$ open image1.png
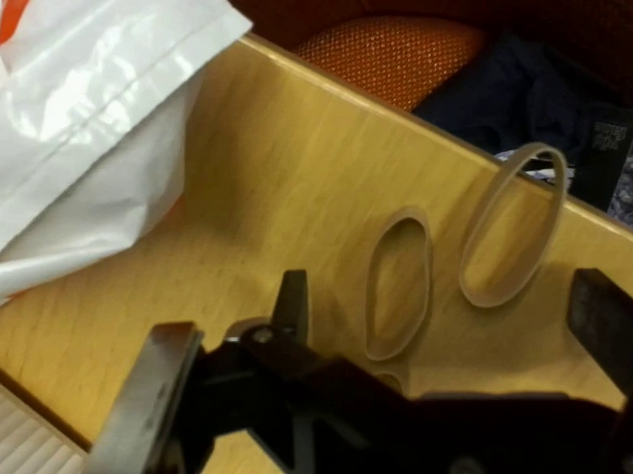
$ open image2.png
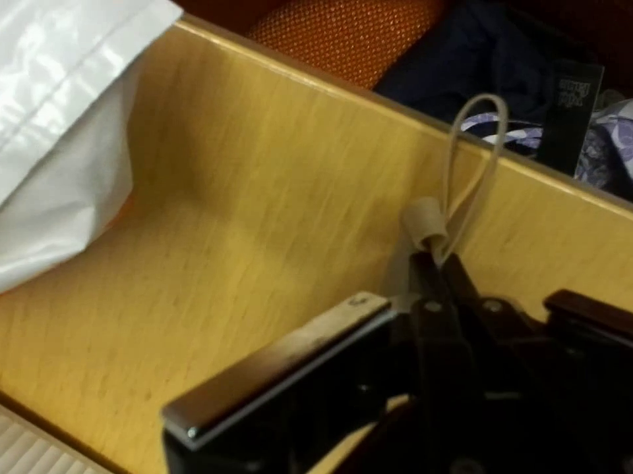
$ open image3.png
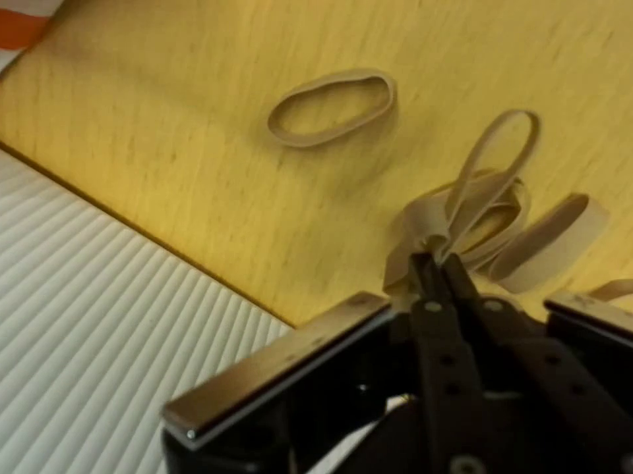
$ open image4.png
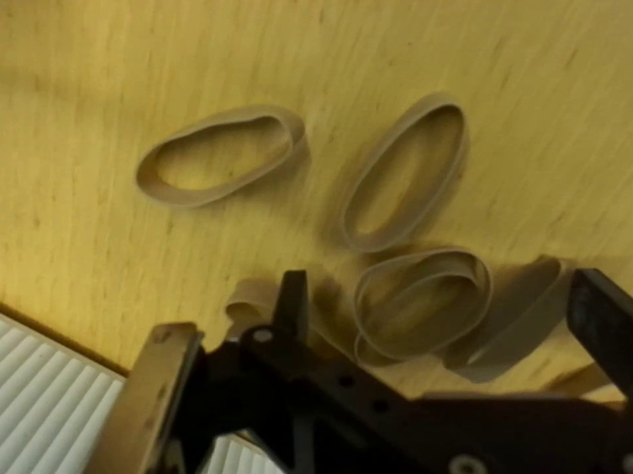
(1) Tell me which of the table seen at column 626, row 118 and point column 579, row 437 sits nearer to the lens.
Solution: Point column 579, row 437
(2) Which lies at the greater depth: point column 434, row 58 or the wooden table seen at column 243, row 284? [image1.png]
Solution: Point column 434, row 58
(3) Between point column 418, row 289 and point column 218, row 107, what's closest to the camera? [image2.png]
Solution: Point column 418, row 289
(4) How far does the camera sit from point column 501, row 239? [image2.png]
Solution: 164 millimetres
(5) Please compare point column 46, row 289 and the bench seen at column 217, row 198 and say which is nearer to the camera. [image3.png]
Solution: Point column 46, row 289
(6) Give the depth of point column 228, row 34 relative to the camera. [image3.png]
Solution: 197 millimetres
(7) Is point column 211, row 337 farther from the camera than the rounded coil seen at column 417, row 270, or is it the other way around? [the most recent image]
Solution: Point column 211, row 337
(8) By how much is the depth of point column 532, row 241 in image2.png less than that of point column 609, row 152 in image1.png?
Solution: 181 millimetres
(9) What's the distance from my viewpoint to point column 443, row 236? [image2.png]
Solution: 156 millimetres
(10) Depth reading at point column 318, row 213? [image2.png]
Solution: 172 millimetres
